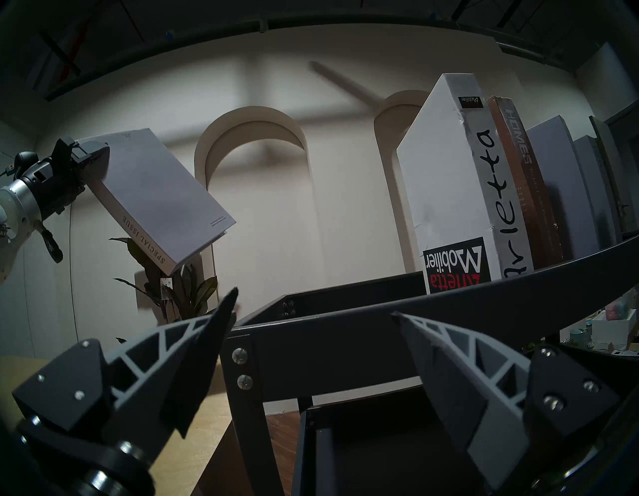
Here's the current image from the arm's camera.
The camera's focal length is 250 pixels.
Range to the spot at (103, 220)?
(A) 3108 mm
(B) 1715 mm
B
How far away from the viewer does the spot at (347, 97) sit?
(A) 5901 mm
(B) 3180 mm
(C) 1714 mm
C
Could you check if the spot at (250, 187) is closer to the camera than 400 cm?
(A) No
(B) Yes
B
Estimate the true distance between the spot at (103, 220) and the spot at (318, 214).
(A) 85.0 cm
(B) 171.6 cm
B
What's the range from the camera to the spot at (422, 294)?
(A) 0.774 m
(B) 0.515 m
B
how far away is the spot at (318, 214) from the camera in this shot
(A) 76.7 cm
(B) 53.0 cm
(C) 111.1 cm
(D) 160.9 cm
D
